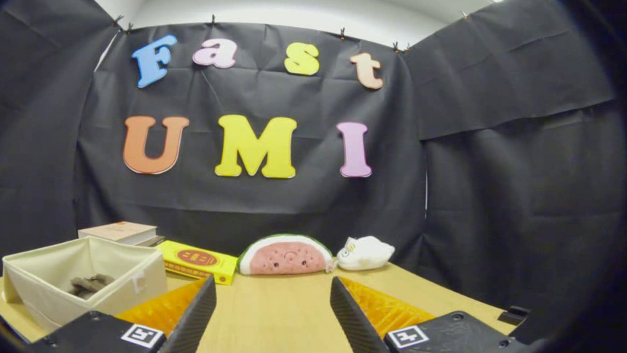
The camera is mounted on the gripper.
<question>Estimate how far the spot at [478, 139] lies from the spot at [470, 195] in the physical scene. (Unit: m)</question>
<answer>Roughly 0.285m in a straight line.</answer>
<question>Estimate how far the spot at [304, 278] lies from the spot at [175, 33] in the physical scene. (Unit: m)</question>
<answer>Roughly 1.627m in a straight line.</answer>
<question>Estimate how far the spot at [140, 157] lies from the spot at [280, 134] in the physical scene. (Unit: m)</question>
<answer>Roughly 0.682m in a straight line.</answer>
<question>Guess how far the spot at [478, 139] is from the lens. (Unit: m)</question>
<answer>Close to 0.855m.</answer>
